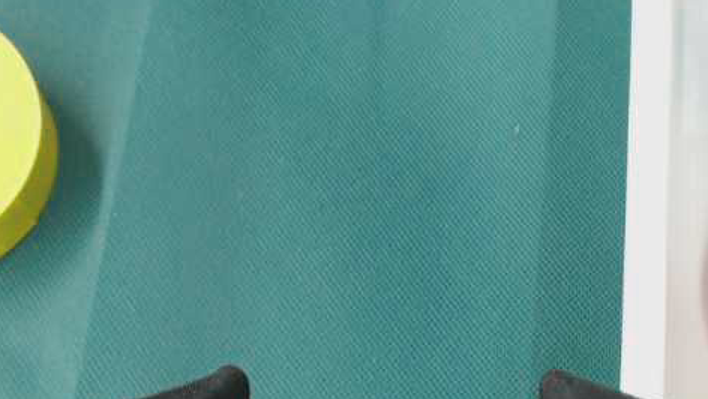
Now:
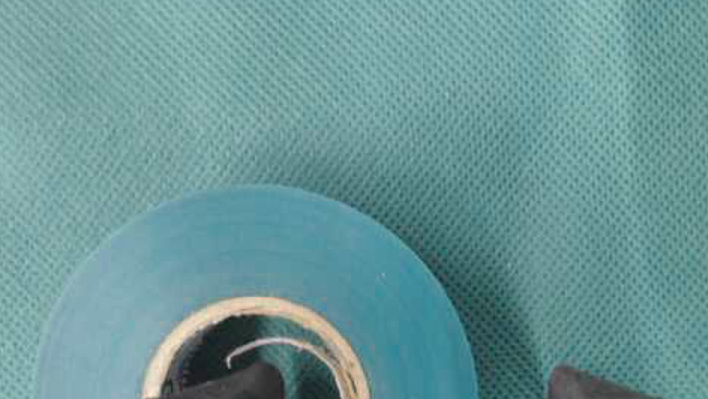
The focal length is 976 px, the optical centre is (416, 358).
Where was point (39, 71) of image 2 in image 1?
out of view
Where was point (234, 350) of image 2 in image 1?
out of view
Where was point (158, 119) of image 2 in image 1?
out of view
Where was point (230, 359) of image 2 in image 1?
out of view
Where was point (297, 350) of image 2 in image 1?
out of view
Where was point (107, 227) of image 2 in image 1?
out of view
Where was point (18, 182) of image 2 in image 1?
out of view
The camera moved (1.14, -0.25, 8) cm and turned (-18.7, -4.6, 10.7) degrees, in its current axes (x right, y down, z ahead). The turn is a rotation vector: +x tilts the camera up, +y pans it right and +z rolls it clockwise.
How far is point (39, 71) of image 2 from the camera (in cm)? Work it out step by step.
Same point in image 1: out of view, so can't triangulate
Depth: about 17.1 cm
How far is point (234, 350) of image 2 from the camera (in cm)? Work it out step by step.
Same point in image 1: out of view, so can't triangulate
Depth: about 16.8 cm
